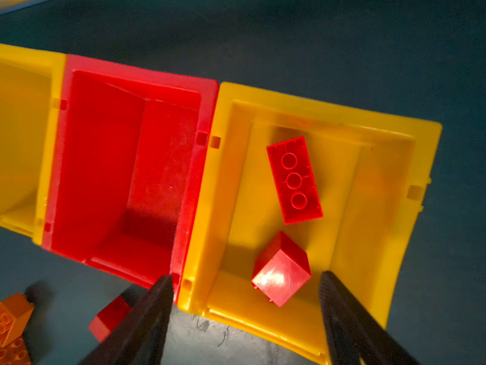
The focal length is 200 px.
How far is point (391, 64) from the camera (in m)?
0.168
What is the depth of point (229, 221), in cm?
18.7
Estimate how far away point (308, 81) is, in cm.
18.3
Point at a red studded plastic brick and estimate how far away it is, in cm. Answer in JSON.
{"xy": [289, 152], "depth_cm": 16.3}
